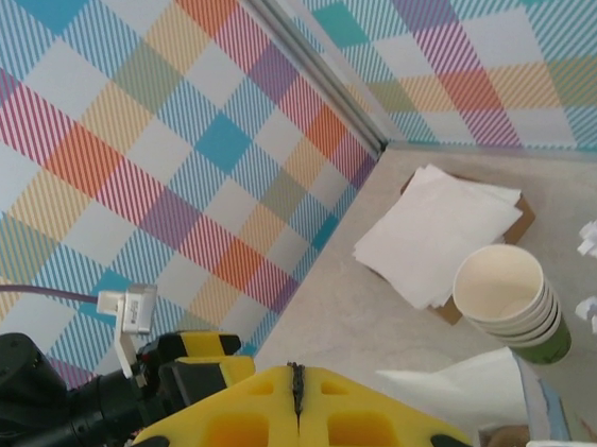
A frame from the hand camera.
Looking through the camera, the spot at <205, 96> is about 758 mm away.
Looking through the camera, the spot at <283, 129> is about 866 mm away.
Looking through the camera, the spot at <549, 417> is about 313 mm away.
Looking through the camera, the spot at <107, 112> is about 671 mm away.
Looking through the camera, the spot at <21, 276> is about 641 mm away.
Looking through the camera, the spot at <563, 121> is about 629 mm away.
